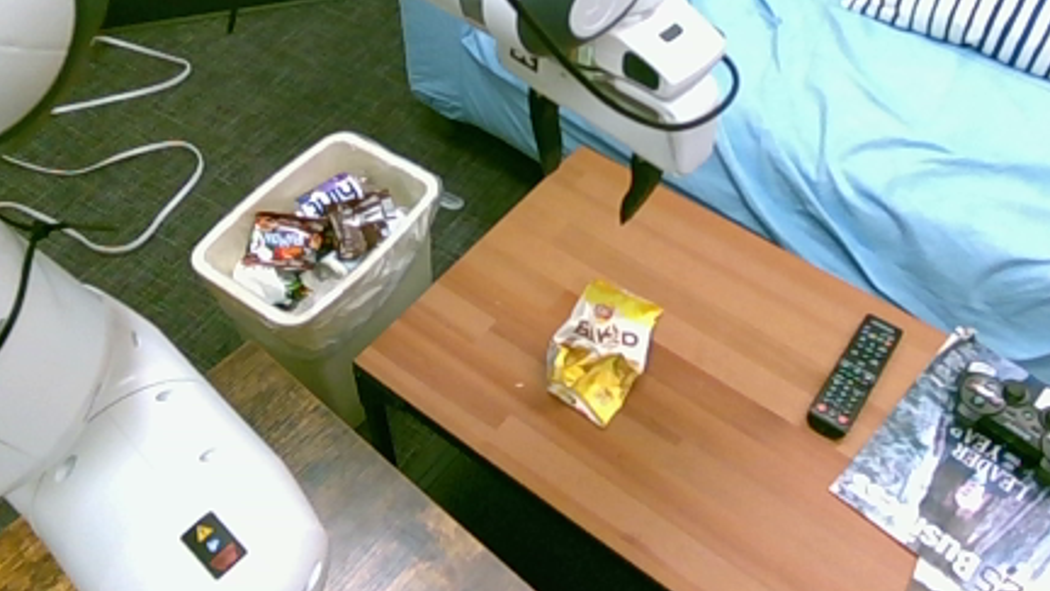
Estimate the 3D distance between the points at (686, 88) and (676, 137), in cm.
3.6
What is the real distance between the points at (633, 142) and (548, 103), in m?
0.098
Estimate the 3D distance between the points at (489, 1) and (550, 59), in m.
0.190
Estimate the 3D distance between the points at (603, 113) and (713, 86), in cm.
9.2
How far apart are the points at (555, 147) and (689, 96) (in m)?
0.185
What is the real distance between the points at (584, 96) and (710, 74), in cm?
10.5
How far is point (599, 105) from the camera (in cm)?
73.1
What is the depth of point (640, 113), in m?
0.701
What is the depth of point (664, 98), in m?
0.660
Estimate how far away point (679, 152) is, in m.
0.687
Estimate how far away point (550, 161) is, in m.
0.836
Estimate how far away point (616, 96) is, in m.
0.711
